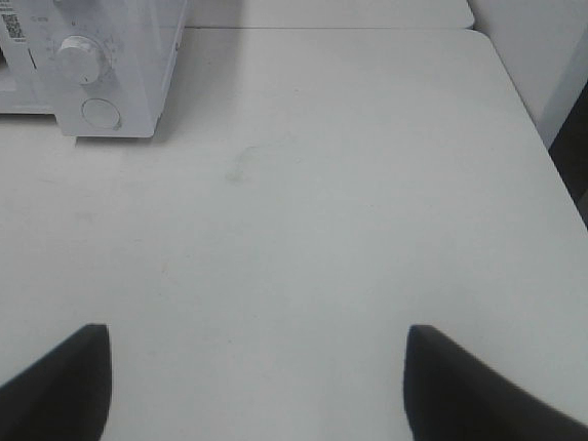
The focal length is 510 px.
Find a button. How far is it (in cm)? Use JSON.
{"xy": [101, 113], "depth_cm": 49.4}
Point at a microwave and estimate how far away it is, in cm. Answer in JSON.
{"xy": [85, 62], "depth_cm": 43.4}
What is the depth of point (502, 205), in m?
0.47
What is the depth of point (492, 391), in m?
0.09
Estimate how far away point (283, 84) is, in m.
0.60
